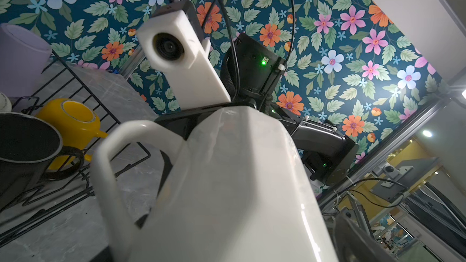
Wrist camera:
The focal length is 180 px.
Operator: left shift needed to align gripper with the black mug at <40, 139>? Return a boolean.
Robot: true
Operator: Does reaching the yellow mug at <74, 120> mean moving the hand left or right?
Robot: left
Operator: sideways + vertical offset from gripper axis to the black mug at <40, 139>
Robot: left by 27.4 centimetres, down by 4.1 centimetres
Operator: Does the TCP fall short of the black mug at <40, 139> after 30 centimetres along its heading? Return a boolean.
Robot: false
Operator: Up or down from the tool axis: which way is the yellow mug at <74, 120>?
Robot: down
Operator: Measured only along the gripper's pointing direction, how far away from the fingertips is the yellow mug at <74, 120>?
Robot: 21.2 centimetres
